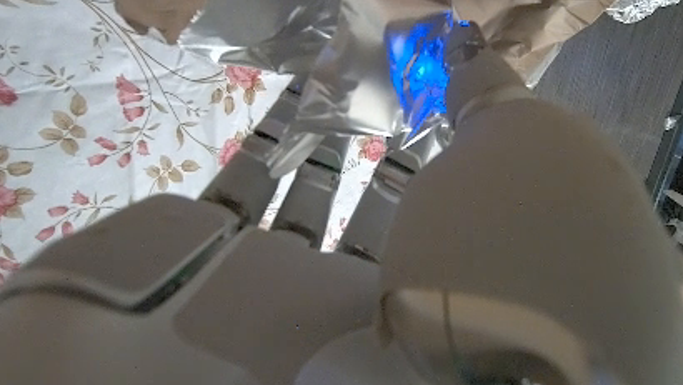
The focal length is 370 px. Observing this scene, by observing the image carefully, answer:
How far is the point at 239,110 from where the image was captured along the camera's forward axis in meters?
0.60

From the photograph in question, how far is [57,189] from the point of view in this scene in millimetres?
516

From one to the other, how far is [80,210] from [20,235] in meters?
0.06

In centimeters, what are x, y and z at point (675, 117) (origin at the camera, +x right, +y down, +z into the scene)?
(123.2, -25.3, 120.5)

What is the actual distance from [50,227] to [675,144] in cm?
175.2

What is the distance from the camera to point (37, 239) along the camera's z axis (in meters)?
0.52

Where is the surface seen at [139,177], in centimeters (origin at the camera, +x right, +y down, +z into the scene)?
(-28.2, -2.2, 56.7)

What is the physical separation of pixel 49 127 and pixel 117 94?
0.08 m

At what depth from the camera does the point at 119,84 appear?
51.0 centimetres

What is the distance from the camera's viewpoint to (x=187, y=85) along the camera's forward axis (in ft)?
1.80

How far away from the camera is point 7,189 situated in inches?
19.13

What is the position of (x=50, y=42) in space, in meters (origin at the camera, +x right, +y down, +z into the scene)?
(-0.326, -0.160, 0.458)

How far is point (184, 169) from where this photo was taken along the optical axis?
0.59m

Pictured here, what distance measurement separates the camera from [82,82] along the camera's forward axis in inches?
19.30

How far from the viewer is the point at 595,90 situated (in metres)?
1.29
